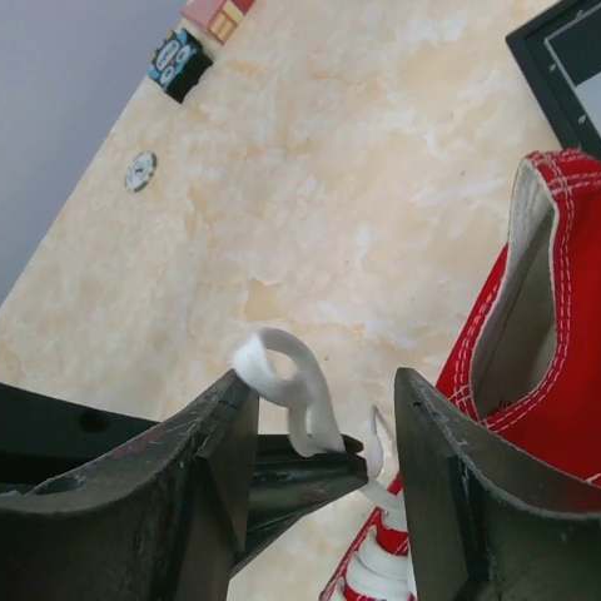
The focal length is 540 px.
What lateral offset do the fingertips have to make up to be aligned with the white shoelace (meters)? Answer in a sentence.
=> My estimate is 0.018 metres to the right.
how far is the red canvas shoe away from the gripper tips
Answer in meters. Tell me briefly.
=> approx 0.084 metres
depth from camera for the white shoelace
Answer in meters. Tell me briefly.
=> 0.185 metres from the camera.
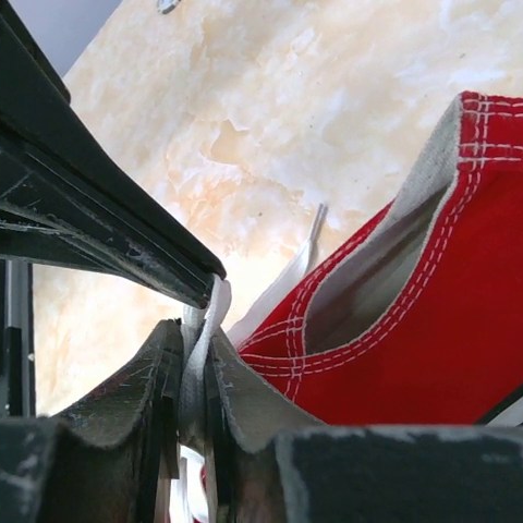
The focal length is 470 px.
What lateral offset do the fingertips have to make up to be aligned with the white shoelace near (186,498) (meters)? Answer in a sentence.
=> My estimate is 0.002 metres to the left.
how far is the red canvas shoe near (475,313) away from the gripper tips
Answer in meters. Tell me briefly.
=> approx 0.080 metres
depth from camera for the white shoelace near (186,498)
Answer in meters. Tell me briefly.
=> 0.182 metres from the camera.
